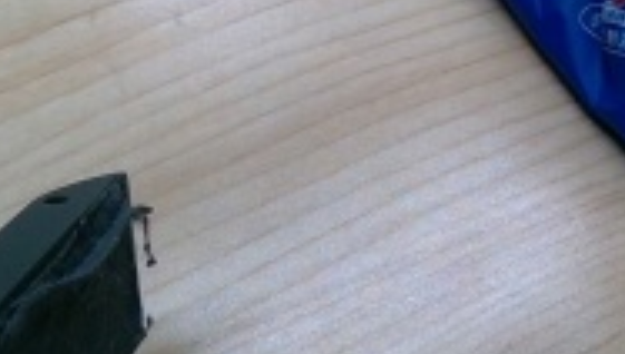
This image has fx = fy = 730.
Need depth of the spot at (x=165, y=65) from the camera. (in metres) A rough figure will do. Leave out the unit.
0.14
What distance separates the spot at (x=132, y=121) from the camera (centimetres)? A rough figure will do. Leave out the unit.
14
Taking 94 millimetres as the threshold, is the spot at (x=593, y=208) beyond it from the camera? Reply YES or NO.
YES
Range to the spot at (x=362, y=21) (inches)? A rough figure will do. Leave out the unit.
6
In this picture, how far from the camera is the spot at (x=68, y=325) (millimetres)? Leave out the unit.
74
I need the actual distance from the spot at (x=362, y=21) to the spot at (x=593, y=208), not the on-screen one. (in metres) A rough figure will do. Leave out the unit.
0.06
